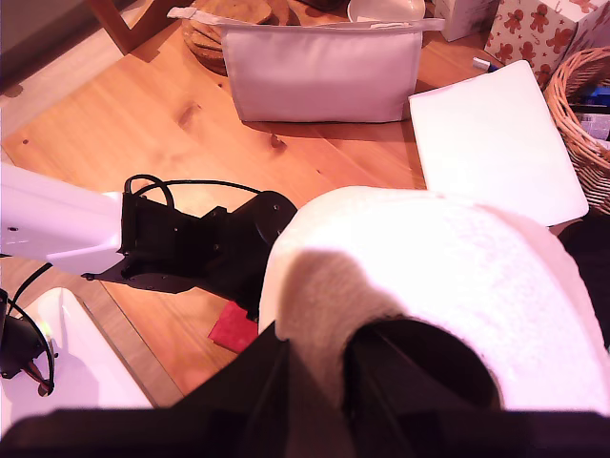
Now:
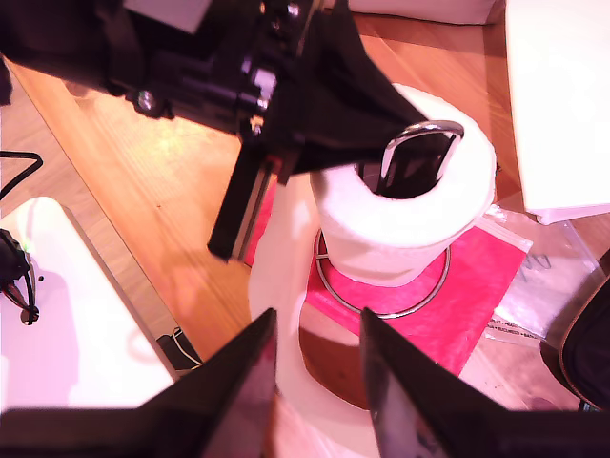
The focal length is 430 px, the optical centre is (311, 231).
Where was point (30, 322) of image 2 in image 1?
[47, 394]
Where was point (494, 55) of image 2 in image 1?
[411, 141]
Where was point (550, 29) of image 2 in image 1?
[442, 117]
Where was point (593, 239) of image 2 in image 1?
hidden
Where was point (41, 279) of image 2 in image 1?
[56, 355]
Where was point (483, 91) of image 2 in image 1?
[406, 167]
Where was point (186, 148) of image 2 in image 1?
hidden
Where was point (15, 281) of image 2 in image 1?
[34, 360]
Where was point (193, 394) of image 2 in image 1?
on the gripper
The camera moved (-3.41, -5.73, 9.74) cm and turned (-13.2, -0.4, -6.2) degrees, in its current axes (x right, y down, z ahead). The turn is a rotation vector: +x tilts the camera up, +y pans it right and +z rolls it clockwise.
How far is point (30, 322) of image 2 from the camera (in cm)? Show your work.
In image 1: (47, 394)
Lens distortion: small
With the camera's turn undone = (47, 394) rotated by (13.2, 0.4, 6.2) degrees = (54, 261)
Shift in y = 261 - 322 = -61 px
Pixels from centre = 261 - 231 = 30 px
Depth = (focal length * move down - pixels from centre * move ahead) / shift = (430 * (-5.73) - 30 * 9.74) / (-61) = (-2463.9 - 292.2) / (-61) = -2756.1 / (-61) = 45.2 cm
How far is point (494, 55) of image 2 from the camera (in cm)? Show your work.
In image 1: (411, 141)
Lens distortion: small
With the camera's turn undone = (411, 141) rotated by (13.2, 0.4, 6.2) degrees = (438, 43)
Shift in x = 438 - 494 = -56 px
Pixels from centre = 438 - 311 = 127 px
Depth = (focal length * move right - pixels from centre * move ahead) / shift = (430 * (-3.41) - 127 * 9.74) / (-56) = (-1466.3 - 1236.98) / (-56) = -2703.28 / (-56) = 48.3 cm
